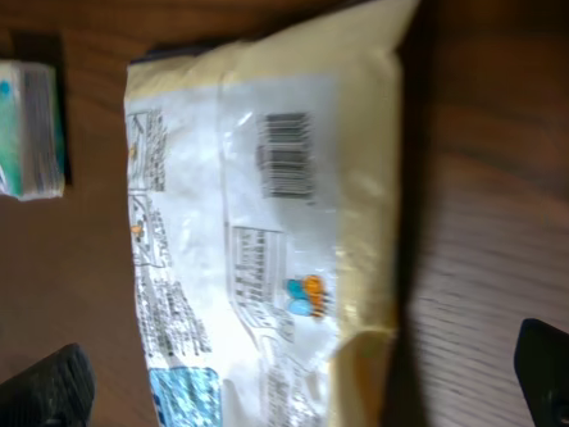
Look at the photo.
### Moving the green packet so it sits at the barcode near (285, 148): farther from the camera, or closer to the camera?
closer

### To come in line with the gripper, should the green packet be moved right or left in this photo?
right

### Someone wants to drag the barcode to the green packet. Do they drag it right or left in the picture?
left

